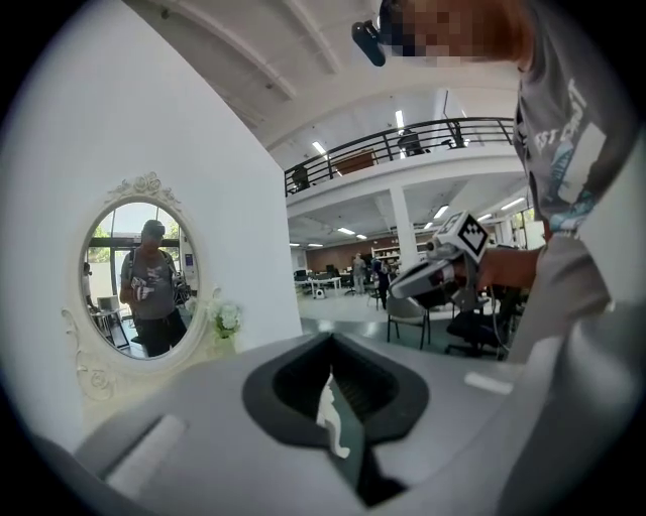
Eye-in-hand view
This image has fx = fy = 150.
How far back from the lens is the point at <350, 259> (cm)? Approximately 577cm.
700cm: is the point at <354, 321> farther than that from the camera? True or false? False.
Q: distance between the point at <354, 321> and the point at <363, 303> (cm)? About 144cm apart.
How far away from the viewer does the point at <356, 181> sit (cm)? I'd say 283cm.
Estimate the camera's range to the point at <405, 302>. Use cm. Somewhere near 155cm.
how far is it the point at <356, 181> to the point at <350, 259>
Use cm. ~336cm
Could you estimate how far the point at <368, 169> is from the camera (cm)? 270cm, roughly.
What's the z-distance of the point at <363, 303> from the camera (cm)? The camera is 453cm from the point at <363, 303>.
